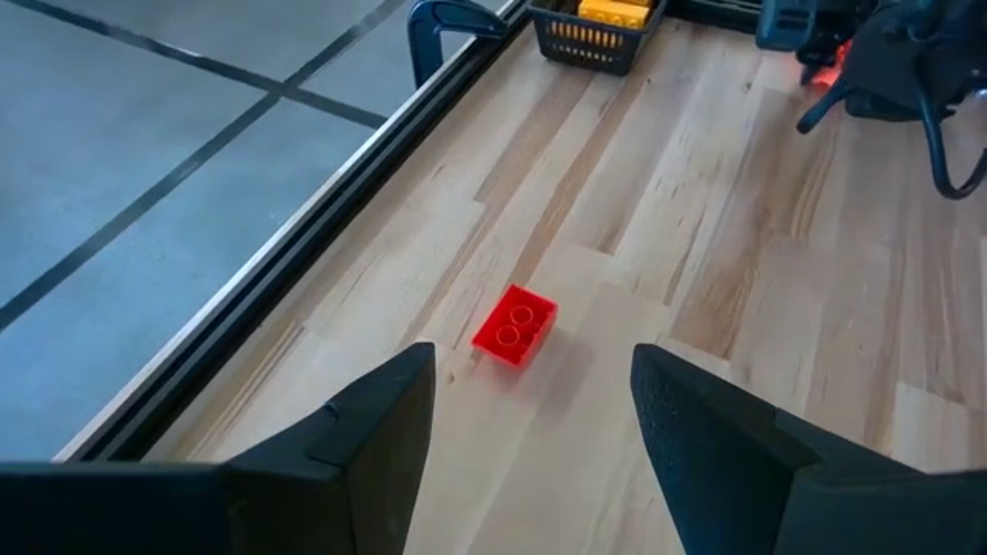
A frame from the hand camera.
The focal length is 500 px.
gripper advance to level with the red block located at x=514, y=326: 0.17 m
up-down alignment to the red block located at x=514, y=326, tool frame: down by 0.07 m
